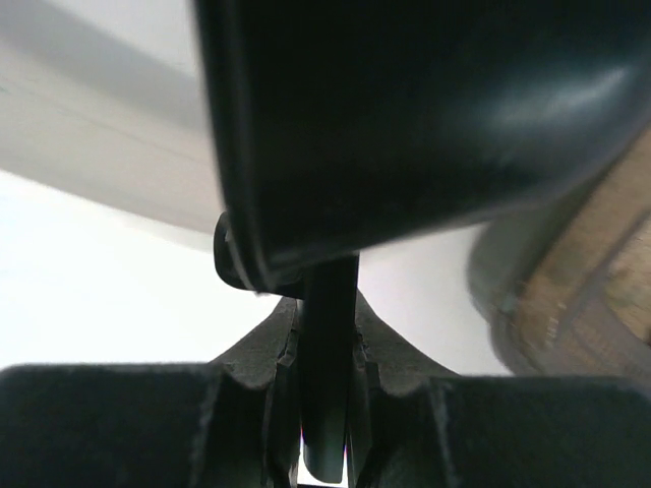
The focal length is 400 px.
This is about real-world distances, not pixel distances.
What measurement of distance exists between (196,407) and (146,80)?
0.612 feet

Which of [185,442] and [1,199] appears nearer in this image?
[185,442]

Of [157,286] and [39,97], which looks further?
[157,286]

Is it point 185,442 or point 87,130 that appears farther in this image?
point 87,130

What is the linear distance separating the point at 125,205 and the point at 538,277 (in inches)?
8.94

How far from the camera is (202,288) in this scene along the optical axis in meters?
0.233

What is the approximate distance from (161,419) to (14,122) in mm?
202

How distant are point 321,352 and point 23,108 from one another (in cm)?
17.7

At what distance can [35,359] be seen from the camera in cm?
21.8

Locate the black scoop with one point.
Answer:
(407, 122)

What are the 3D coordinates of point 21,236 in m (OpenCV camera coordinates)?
(-0.151, -0.004, 0.193)

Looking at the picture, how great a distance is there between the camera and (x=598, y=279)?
0.216 m

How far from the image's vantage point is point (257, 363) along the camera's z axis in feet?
0.267

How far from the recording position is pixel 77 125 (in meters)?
0.183

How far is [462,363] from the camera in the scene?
1.083ft

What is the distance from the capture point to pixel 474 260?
0.938 ft

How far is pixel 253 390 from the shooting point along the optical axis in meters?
0.061

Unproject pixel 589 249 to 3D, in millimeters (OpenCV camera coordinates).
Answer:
(141, 3, 214)
